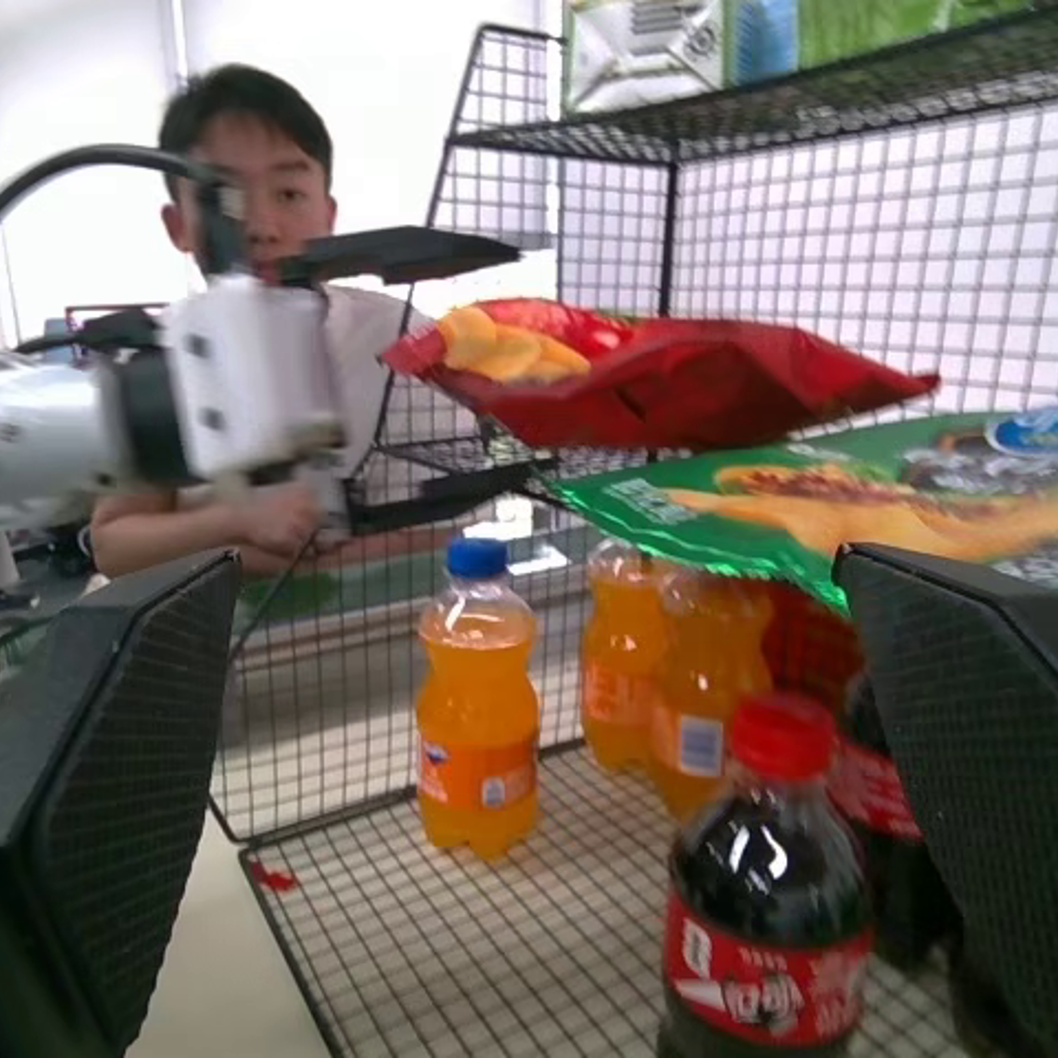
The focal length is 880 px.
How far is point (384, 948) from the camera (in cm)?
37.8
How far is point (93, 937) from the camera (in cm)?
6.4
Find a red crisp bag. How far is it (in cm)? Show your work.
Position in the image: (569, 375)
Edges: (384, 357), (875, 409)
Size in the image = √((875 - 384)² + (409 - 357)²) = 494 px
True size ≈ 19.4 cm
Distance = focal length × true size / size in the image = 880 × 19.4 / 494 = 34.6 cm
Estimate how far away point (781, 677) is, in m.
0.446
